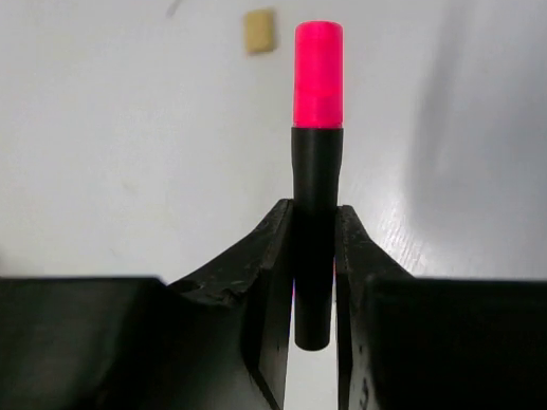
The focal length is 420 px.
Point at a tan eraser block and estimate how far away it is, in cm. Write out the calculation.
Position in the image: (258, 21)
Opposite edges: (258, 10), (260, 52)
Size in the image = √((260 - 258)² + (52 - 10)²) = 42 px
Real size ≈ 3.5 cm
Distance = focal length × real size / size in the image = 420 × 3.5 / 42 = 35.0 cm
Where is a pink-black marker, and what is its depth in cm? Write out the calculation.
Position in the image: (316, 129)
Opposite edges: (317, 21), (317, 349)
Size in the image = 349 - 21 = 328 px
Real size ≈ 10.4 cm
Distance = focal length × real size / size in the image = 420 × 10.4 / 328 = 13.3 cm
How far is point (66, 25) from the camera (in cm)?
42.1
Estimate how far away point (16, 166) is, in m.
0.440
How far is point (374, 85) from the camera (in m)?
0.317
